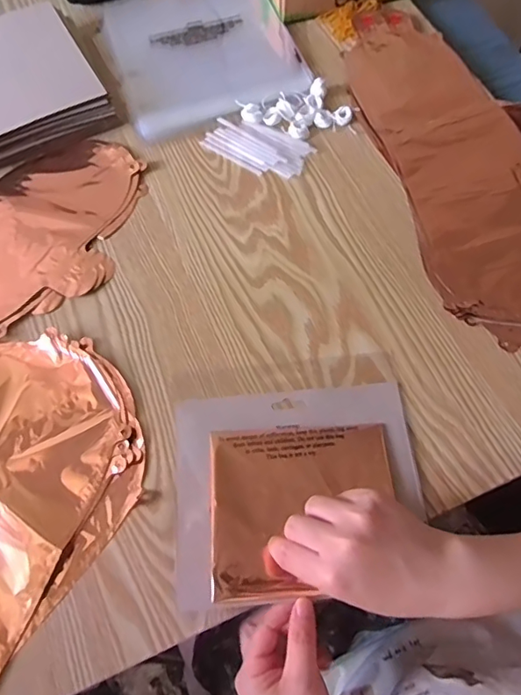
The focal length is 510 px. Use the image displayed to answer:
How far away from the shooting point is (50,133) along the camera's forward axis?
54.9cm

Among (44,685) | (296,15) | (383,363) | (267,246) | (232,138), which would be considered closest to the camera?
(44,685)

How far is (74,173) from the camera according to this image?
0.54 m

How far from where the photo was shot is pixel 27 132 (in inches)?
21.39

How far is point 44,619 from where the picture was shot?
0.38m

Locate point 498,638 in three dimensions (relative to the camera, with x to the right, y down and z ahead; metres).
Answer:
(0.210, 0.256, 0.448)

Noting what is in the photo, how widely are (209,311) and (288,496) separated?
0.18m

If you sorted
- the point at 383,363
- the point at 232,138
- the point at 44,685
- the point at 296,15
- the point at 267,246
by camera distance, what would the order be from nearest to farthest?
the point at 44,685
the point at 383,363
the point at 267,246
the point at 232,138
the point at 296,15

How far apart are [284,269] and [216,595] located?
29.2 cm

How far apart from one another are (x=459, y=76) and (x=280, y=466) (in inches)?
19.80

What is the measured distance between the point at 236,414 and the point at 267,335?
80 mm

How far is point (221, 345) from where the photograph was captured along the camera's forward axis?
1.534 feet

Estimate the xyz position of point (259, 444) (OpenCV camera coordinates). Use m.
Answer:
(-0.001, 0.080, 0.419)

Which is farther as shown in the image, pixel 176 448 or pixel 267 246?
pixel 267 246

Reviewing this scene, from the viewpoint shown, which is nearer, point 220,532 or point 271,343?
point 220,532

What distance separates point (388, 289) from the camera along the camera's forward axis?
1.607 feet

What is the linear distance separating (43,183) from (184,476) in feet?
1.14

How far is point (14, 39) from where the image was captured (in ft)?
1.94

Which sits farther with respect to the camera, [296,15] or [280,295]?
[296,15]

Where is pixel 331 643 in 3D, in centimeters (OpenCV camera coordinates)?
(6.9, 28.7, 49.3)

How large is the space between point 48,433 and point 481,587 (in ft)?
1.14

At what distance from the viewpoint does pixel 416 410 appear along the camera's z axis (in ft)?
1.45

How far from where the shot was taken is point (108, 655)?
373mm
